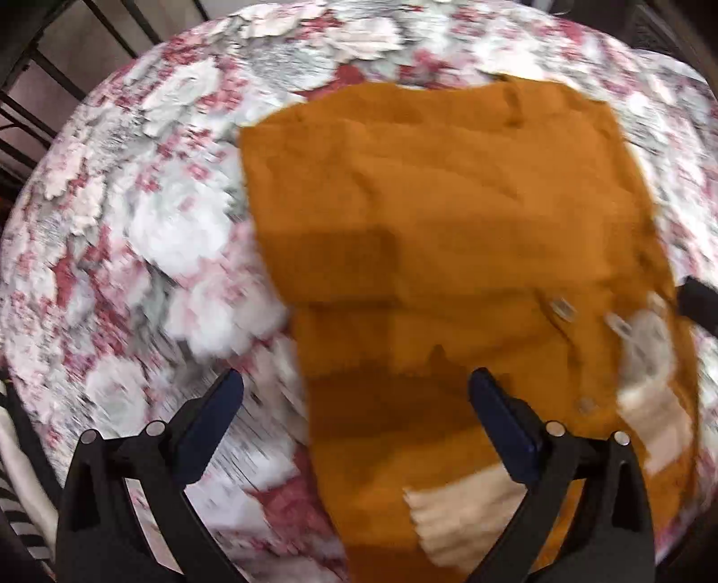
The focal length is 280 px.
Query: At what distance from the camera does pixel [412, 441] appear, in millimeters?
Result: About 115 millimeters.
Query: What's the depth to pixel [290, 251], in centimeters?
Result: About 13.2 centimeters.
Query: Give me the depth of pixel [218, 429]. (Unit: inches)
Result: About 3.2 inches.
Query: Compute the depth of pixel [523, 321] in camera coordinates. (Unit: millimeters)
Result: About 118 millimeters.
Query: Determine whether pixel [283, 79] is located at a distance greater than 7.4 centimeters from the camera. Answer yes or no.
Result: Yes.
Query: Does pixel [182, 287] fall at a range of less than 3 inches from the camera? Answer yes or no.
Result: No.
